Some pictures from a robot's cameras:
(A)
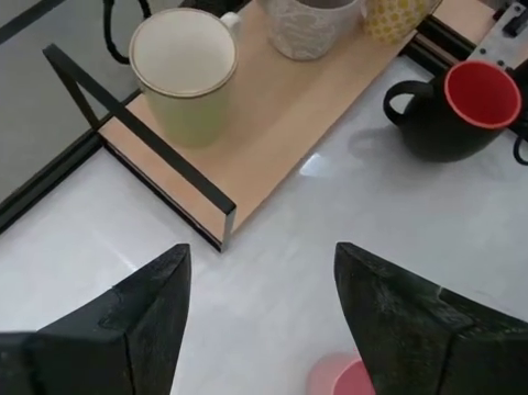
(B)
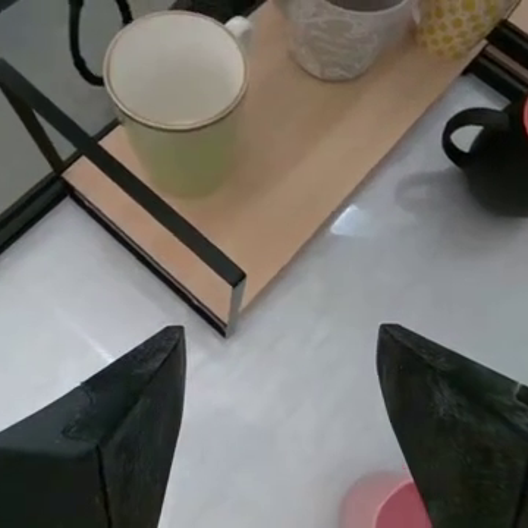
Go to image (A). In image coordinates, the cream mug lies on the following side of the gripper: left.
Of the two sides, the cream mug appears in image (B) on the left.
